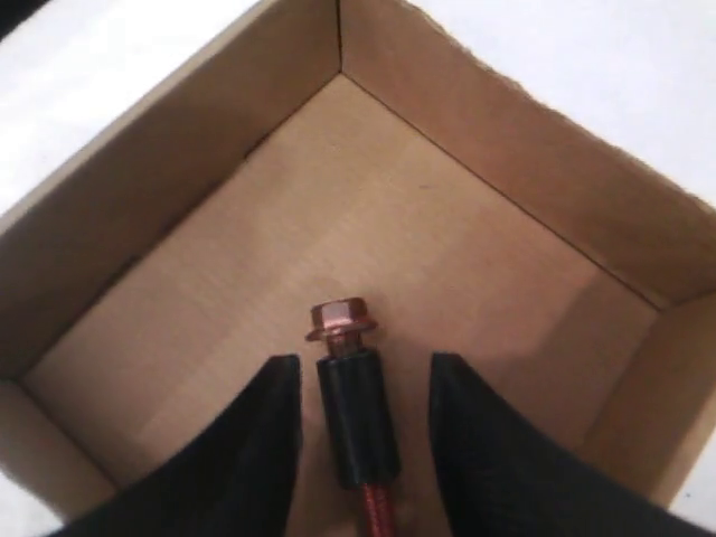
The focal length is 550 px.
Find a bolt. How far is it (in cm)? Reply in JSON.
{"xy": [341, 319], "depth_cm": 15.9}
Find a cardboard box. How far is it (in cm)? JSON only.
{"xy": [331, 153], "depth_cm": 20.9}
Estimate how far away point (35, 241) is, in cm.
14.7
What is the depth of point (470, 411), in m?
0.090
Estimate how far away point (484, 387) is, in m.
0.097
